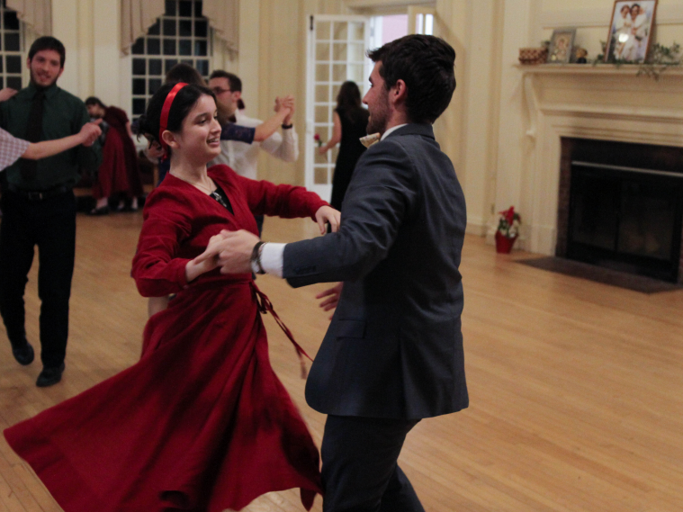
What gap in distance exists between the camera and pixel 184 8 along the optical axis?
1059cm

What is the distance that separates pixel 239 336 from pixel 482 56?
21.1 ft

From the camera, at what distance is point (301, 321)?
5317 mm

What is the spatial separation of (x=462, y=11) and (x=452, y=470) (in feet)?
20.1

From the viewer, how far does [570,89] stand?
7.26 m

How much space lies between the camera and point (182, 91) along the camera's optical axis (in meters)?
2.43

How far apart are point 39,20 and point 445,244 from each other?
863 centimetres

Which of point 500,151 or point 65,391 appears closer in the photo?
point 65,391

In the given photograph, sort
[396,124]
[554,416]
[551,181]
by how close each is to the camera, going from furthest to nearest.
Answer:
[551,181] > [554,416] > [396,124]

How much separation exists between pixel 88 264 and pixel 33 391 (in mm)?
2984

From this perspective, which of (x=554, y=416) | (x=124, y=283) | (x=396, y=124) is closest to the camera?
(x=396, y=124)

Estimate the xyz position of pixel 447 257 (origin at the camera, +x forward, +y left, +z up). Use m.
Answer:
(1.99, -0.25, 0.00)

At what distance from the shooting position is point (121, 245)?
7.72m

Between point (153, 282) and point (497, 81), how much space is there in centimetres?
661

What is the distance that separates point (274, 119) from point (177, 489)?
2.54 m

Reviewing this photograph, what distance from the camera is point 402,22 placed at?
13667 mm

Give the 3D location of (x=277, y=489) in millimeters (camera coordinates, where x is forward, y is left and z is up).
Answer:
(2197, 169, -616)

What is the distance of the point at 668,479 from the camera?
328cm

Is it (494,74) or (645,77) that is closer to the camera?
(645,77)

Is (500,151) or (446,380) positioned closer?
(446,380)

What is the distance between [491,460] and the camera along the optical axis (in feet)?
11.2

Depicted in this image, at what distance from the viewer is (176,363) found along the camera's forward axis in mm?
2317

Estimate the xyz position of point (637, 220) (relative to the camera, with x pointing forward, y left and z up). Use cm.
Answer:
(700, -247, 29)
